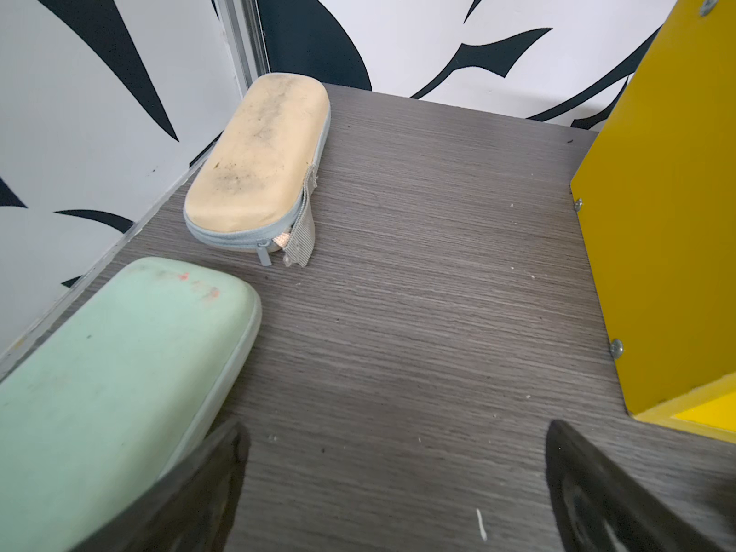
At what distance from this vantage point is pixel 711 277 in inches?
4.94

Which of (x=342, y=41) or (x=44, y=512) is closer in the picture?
(x=44, y=512)

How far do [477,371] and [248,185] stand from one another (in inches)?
6.89

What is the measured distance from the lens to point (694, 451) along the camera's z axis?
0.488ft

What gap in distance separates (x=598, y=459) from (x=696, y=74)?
0.208 m

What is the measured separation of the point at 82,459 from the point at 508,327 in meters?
0.202

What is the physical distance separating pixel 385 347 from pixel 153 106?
0.313m

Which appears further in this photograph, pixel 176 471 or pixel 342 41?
pixel 342 41

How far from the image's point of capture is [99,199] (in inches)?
10.91

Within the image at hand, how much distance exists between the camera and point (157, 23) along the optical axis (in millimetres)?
292

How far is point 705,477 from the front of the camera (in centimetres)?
14.2

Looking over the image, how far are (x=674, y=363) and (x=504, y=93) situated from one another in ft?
1.137

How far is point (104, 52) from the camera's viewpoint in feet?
0.840

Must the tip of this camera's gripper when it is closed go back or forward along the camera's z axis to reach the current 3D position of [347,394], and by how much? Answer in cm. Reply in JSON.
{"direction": "forward", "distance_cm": 7.2}

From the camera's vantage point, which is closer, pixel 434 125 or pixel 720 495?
pixel 720 495

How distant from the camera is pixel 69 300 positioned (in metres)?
0.262

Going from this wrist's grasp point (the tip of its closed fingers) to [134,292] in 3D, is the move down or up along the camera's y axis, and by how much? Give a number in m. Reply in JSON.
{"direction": "up", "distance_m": 0.040}

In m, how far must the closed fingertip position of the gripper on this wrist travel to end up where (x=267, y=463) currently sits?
0.083

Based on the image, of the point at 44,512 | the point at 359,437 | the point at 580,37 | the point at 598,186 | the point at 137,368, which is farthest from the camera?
the point at 580,37

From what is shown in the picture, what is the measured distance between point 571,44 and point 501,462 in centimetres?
40.6

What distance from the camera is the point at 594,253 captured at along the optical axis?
0.718 feet

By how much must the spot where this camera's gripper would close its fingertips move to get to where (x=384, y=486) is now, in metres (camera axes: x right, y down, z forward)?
(0.001, 0.042, 0.048)

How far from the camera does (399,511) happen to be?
0.139 metres

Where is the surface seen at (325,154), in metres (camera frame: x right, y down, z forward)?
(-0.039, -0.109, 0.295)

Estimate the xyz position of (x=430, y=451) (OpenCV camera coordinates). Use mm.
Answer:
(31, 80, 152)

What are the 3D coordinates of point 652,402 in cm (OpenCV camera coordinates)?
(14.4, 6.0, 14.6)

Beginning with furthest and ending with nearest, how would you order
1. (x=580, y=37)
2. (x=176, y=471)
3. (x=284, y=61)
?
(x=284, y=61) > (x=580, y=37) > (x=176, y=471)
